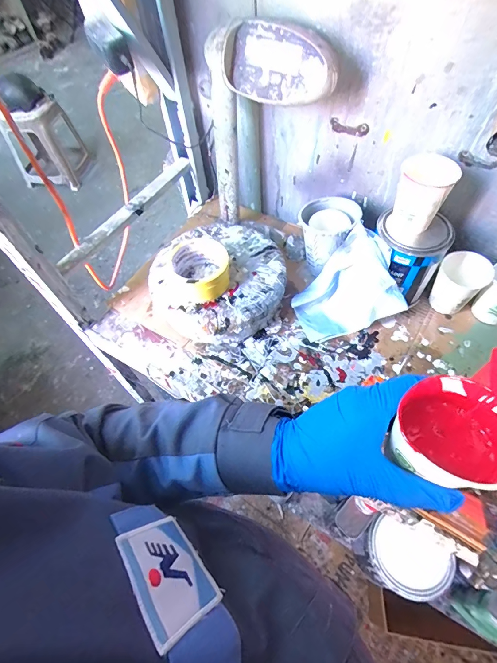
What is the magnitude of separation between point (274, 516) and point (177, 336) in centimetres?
91.7

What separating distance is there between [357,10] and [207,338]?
46.6cm

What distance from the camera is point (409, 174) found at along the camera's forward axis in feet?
1.535

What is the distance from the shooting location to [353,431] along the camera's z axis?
251 mm

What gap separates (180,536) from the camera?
246mm

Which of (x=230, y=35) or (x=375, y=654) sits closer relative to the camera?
(x=230, y=35)

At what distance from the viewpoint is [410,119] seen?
0.469 meters

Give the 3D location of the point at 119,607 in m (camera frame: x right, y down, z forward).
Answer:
(-0.068, 0.146, 0.183)

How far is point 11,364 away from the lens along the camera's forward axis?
1706 mm

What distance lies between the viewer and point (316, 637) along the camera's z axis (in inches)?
9.80

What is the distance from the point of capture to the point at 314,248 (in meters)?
0.591

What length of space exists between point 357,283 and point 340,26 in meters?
0.331

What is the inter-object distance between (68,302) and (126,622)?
488 mm

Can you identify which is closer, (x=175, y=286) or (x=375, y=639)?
(x=175, y=286)

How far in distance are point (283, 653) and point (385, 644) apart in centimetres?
113.8

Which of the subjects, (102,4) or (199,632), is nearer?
(199,632)

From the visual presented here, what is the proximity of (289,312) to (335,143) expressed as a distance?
0.277 metres

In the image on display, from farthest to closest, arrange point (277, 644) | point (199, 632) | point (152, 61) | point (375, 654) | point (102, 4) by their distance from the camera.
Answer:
point (375, 654) → point (152, 61) → point (102, 4) → point (277, 644) → point (199, 632)

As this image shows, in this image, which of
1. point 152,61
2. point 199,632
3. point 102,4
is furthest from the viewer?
point 152,61

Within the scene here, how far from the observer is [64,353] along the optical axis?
1.710 meters

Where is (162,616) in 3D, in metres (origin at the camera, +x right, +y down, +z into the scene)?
(-0.048, 0.159, 0.194)

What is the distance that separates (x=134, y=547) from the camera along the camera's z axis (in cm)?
21.1

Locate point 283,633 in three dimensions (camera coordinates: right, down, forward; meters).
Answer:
(0.025, 0.214, 0.246)
